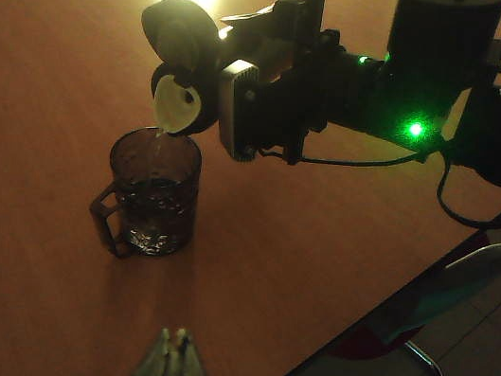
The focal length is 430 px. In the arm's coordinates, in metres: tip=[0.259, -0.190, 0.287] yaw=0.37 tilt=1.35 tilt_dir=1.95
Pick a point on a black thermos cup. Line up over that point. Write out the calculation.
Black thermos cup: at (183, 64)
Going straight down, the gripper lands: below the image
Gap right in the image ≈ -0.017 m
Gap up in the image ≈ 0.236 m
Image right, in the arm's axes = (cos(yaw), sin(yaw)) = (cos(0.37), sin(0.37)) = (0.932, 0.362)
Image up, in the arm's axes = (-sin(yaw), cos(yaw)) = (-0.362, 0.932)
Move = gap right * image right + gap up * image up = -0.017 * (0.932, 0.362) + 0.236 * (-0.362, 0.932) = (-0.101, 0.214) m
Target = tip + move = (0.259, -0.190) + (-0.101, 0.214) = (0.158, 0.024) m
Length of the move = sqrt((-0.101)^2 + 0.214^2) = 0.237 m
Lined up already (within 0.02 m)? 0.237 >= 0.02, so no
